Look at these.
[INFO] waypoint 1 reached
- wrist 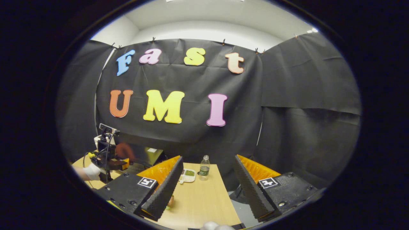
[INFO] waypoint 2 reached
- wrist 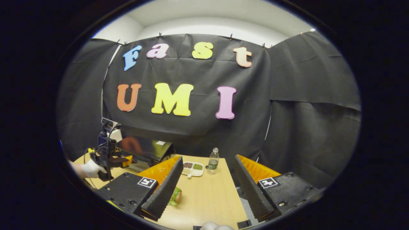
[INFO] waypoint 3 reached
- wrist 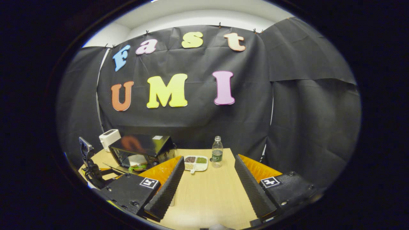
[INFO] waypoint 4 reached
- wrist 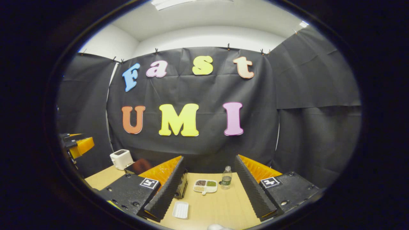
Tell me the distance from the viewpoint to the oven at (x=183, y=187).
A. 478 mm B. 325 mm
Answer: A
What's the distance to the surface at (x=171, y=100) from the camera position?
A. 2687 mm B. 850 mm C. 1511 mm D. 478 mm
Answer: B
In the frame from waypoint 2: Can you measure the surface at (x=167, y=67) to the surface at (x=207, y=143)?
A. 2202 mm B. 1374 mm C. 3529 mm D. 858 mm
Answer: D
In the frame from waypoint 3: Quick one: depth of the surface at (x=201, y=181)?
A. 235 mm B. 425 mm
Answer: B
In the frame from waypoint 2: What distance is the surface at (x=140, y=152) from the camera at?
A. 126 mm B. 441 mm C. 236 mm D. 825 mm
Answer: B
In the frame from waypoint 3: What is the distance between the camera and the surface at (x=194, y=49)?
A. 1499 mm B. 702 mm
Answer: B
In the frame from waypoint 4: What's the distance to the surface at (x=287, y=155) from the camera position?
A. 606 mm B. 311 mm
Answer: A
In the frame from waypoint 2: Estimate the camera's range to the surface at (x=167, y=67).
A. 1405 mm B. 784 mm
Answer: B
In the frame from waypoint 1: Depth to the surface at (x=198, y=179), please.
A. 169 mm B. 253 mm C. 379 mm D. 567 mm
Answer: D
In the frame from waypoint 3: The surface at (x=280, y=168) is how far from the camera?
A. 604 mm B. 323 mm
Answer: A
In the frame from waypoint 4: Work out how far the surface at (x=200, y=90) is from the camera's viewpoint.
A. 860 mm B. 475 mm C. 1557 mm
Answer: A
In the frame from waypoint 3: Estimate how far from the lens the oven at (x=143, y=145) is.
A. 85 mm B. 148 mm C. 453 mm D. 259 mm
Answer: C
